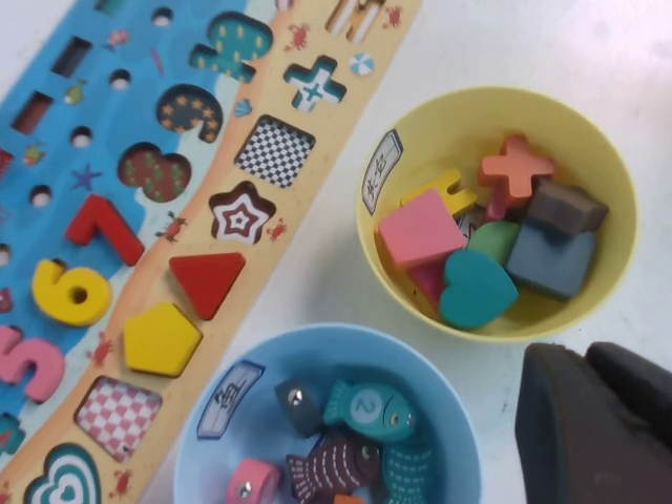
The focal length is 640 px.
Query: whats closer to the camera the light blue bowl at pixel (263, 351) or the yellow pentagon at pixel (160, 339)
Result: the light blue bowl
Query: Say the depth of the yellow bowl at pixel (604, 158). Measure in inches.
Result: approx. 10.8 inches
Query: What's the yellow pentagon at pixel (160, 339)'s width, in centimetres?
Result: approx. 3.5 centimetres
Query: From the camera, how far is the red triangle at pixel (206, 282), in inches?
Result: approx. 12.2 inches
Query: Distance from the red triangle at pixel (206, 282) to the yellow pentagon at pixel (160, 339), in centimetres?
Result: approx. 3.4 centimetres
